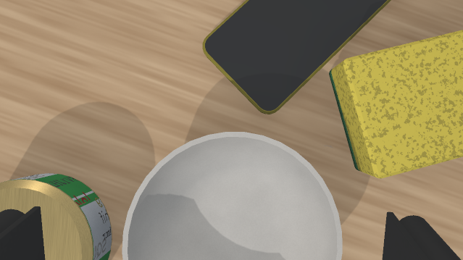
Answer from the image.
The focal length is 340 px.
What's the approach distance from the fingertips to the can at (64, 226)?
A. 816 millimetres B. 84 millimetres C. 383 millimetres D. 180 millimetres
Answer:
B
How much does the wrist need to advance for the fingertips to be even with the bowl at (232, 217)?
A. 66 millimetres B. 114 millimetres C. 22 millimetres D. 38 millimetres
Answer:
B
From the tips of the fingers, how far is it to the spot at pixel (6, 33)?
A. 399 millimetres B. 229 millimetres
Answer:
B
